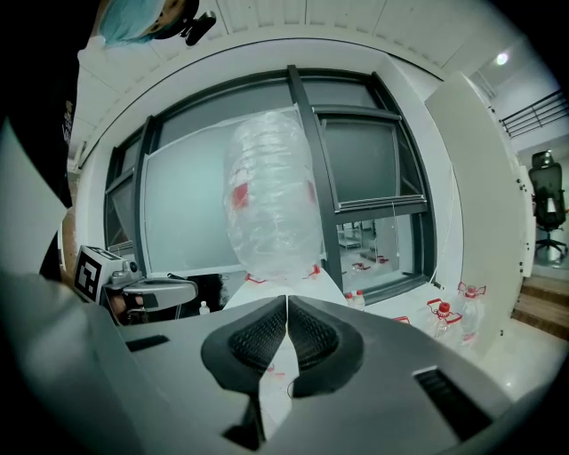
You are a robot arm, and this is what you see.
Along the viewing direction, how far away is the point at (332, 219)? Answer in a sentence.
The point at (332, 219) lies at roughly 84.0 cm from the camera.
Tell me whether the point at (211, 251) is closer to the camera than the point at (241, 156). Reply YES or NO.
NO
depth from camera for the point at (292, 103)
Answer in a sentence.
The point at (292, 103) lies at roughly 101.2 cm from the camera.
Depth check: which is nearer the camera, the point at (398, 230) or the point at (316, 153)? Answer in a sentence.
The nearer to the camera, of the point at (398, 230) and the point at (316, 153), is the point at (316, 153).
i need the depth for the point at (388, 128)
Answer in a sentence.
The distance from the camera to the point at (388, 128) comes out to 94.8 cm.
